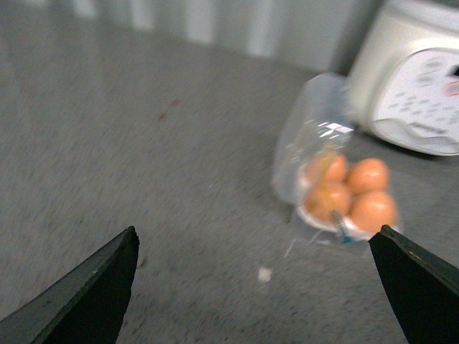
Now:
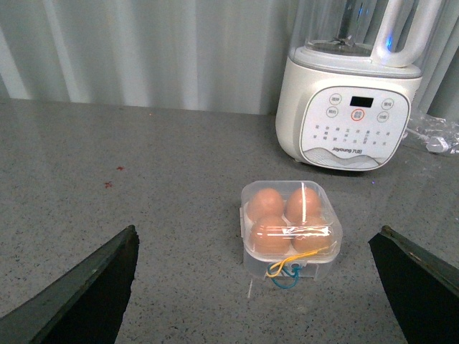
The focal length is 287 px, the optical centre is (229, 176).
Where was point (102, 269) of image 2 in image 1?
on the gripper
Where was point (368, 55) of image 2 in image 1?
out of view
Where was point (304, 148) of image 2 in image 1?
[375, 117]
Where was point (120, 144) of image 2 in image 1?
[178, 78]
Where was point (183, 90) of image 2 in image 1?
[250, 32]
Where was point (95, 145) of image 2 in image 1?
[153, 75]
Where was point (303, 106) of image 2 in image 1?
[389, 68]
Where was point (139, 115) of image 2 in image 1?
[199, 52]
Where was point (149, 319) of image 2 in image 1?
[189, 255]
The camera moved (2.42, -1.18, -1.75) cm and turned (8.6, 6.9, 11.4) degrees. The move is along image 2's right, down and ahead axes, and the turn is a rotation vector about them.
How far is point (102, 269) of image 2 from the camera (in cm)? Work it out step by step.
In image 1: it moves with the camera, so can't triangulate
Depth by eye ≈ 7.5 cm
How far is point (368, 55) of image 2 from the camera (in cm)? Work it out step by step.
In image 1: out of view, so can't triangulate
Depth by eye ≈ 42.9 cm
